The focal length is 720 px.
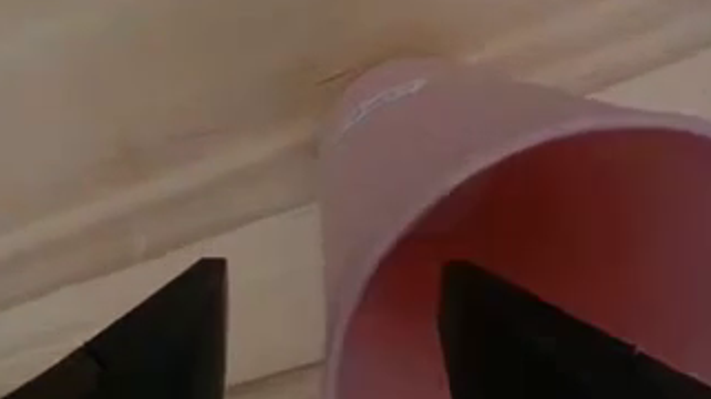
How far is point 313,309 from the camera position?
0.226m

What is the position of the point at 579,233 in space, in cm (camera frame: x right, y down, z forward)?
(5.1, 0.8, 17.4)

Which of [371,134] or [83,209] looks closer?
[371,134]

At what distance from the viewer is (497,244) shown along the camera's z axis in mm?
201

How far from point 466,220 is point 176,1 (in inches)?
3.99

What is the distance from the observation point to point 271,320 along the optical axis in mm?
225

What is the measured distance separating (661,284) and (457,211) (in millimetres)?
72

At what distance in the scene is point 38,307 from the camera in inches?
8.25

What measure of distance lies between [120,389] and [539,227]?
0.463 feet

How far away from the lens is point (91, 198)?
200 mm

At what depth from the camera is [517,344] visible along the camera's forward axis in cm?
8.5

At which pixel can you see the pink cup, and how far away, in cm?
(650,247), 15.2 cm

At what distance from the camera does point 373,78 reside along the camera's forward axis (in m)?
0.191

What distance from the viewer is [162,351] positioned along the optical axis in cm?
7.3

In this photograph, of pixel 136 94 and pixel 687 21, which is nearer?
pixel 136 94

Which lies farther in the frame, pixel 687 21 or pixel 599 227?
pixel 687 21

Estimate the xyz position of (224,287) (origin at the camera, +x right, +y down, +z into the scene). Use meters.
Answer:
(-0.019, 0.012, 0.101)

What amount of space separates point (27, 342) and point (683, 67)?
21.2cm
